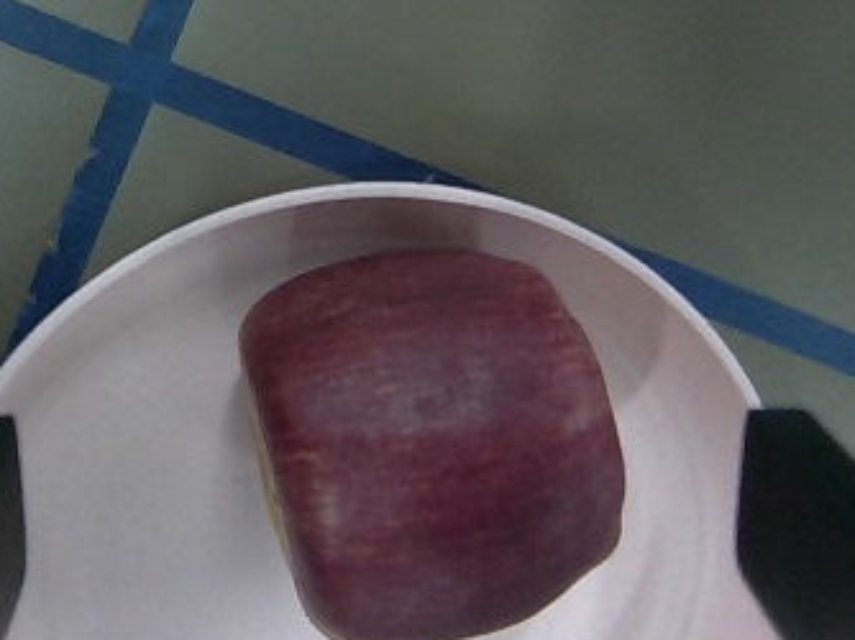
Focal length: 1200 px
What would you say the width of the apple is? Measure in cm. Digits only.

6.2

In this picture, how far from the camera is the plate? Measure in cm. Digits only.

27.9

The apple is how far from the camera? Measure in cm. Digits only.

20.7

